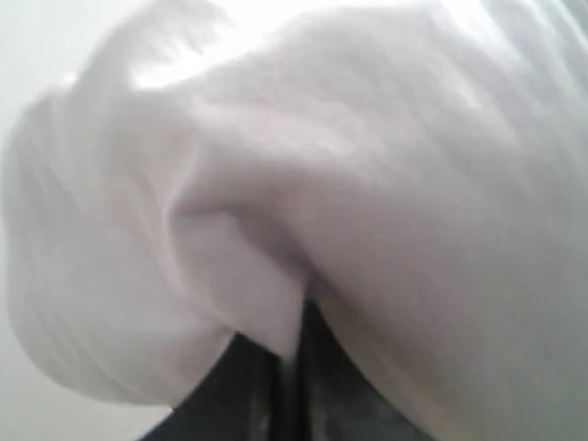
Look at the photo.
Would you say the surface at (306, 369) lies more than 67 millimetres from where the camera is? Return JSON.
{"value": true}
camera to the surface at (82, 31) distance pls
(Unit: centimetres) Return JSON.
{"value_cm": 41.9}
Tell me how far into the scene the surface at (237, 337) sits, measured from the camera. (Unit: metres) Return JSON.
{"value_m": 0.097}
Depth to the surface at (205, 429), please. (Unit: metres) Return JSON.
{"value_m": 0.068}
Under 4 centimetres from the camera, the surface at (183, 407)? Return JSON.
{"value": false}
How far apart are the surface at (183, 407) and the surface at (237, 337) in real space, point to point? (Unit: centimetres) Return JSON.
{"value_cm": 2.4}
